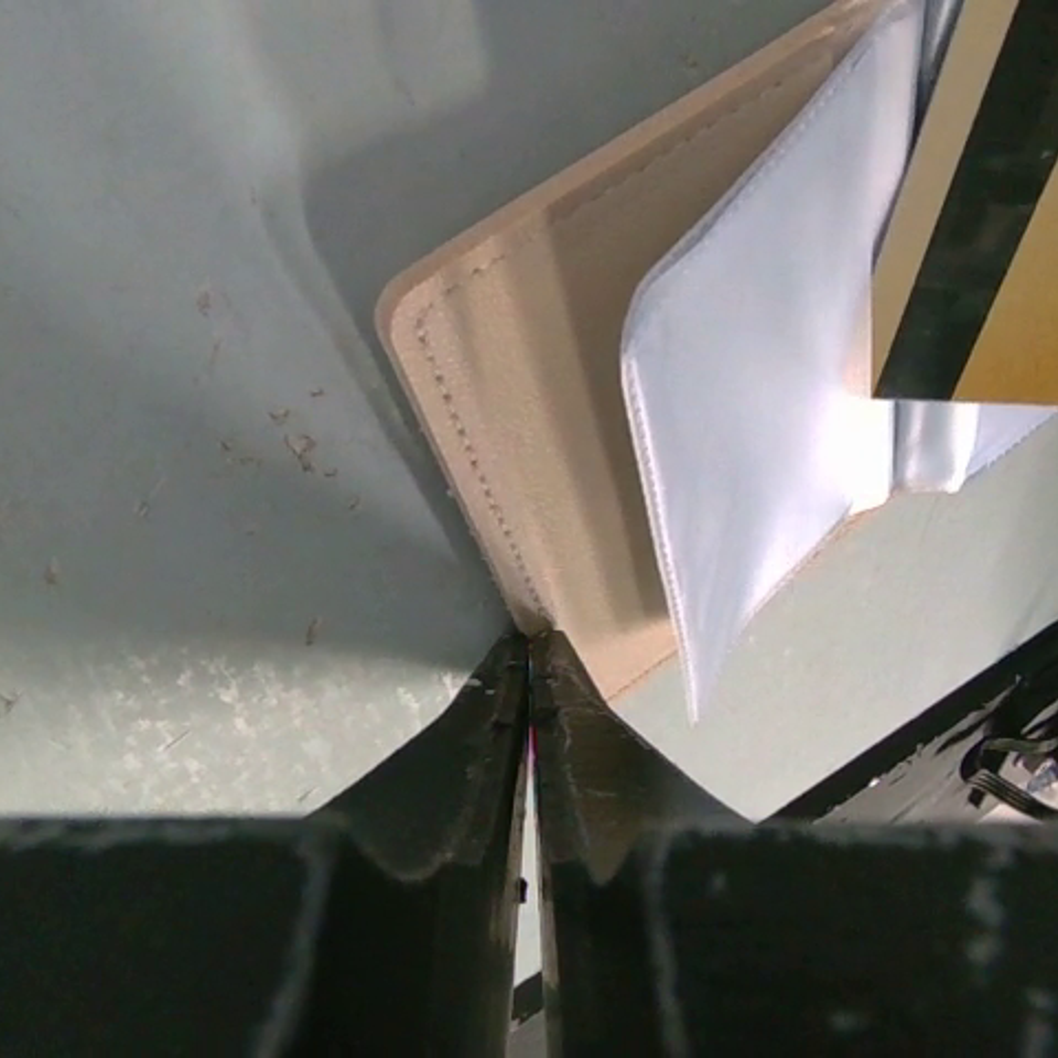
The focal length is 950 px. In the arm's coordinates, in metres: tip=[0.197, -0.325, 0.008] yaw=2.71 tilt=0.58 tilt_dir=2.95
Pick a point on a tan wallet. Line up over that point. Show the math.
Tan wallet: pixel (501, 314)
Where the gripper would land: (516, 645)
Error right in the image ≈ -0.003 m
Error up in the image ≈ 0.060 m
Image right, in the arm's axes = (cos(yaw), sin(yaw)) = (cos(2.71), sin(2.71)) = (-0.908, 0.418)
Image up, in the arm's axes = (-sin(yaw), cos(yaw)) = (-0.418, -0.908)
Move = error right * image right + error up * image up = -0.003 * (-0.908, 0.418) + 0.060 * (-0.418, -0.908) = (-0.022, -0.056) m
Goal = tip + move = (0.197, -0.325) + (-0.022, -0.056) = (0.175, -0.381) m
Length of the move = sqrt((-0.022)^2 + (-0.056)^2) = 0.060 m
Lined up to begin with (within 0.02 m)? 0.060 >= 0.02, so no
